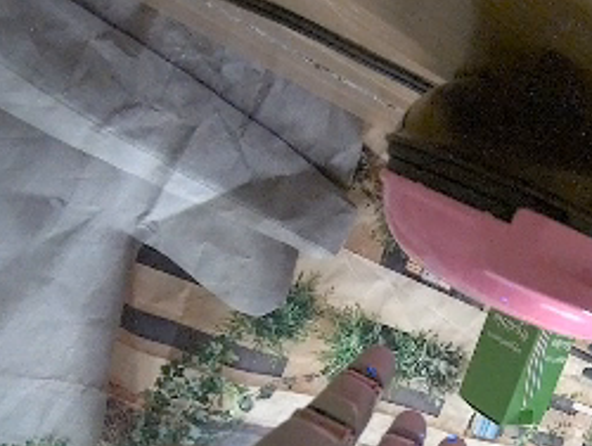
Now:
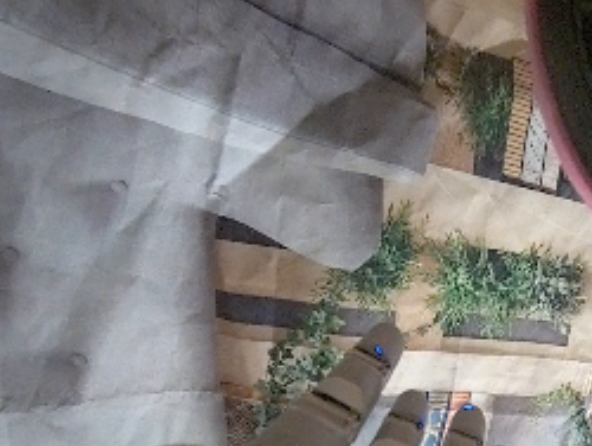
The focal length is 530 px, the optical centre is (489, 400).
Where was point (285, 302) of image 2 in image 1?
[187, 329]
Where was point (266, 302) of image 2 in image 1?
[170, 325]
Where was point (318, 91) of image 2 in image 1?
[258, 168]
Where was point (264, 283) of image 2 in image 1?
[171, 308]
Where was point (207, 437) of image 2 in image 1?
[83, 428]
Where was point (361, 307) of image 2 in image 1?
[255, 348]
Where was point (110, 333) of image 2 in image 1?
[12, 320]
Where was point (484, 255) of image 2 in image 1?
[377, 328]
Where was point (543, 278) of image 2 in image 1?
[427, 357]
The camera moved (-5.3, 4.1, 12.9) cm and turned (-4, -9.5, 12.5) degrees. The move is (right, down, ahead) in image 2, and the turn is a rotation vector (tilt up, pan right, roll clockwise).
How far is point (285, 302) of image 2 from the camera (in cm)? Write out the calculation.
Same point in image 1: (187, 329)
Lens distortion: small, but non-square pixels can throw off triangulation
Estimated depth ≈ 58.4 cm
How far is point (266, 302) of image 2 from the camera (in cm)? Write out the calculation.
Same point in image 1: (170, 325)
Lens distortion: small, but non-square pixels can throw off triangulation
Estimated depth ≈ 57.8 cm
